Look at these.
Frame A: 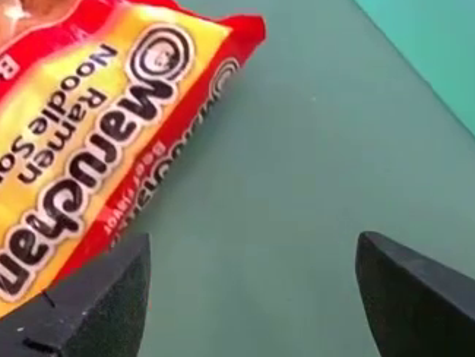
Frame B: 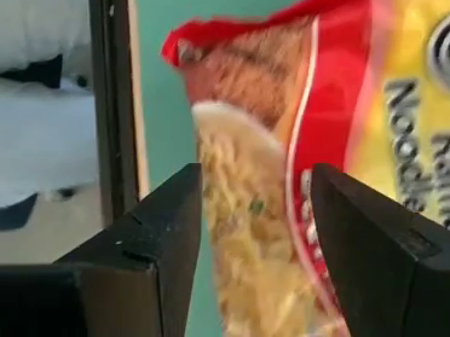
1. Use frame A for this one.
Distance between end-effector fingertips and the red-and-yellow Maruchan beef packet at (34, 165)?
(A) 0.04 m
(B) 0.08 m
B
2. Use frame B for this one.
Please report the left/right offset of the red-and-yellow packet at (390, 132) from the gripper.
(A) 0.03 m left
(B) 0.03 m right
B
